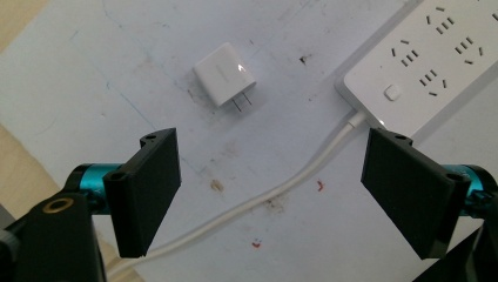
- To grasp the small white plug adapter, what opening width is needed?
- 4.4 cm
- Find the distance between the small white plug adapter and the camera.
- 25.3 cm
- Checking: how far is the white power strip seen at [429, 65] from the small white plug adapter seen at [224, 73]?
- 19.2 cm
